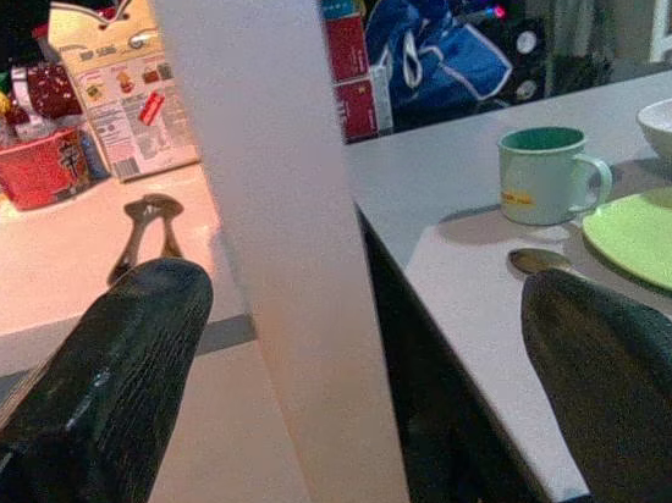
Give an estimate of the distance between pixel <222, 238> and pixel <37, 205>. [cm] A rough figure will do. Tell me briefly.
Best guess: 44 cm.
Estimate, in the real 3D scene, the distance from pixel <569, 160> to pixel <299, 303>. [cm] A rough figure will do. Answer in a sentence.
I get 29 cm.
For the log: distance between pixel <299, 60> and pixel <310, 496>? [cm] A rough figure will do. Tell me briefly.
Best guess: 40 cm.
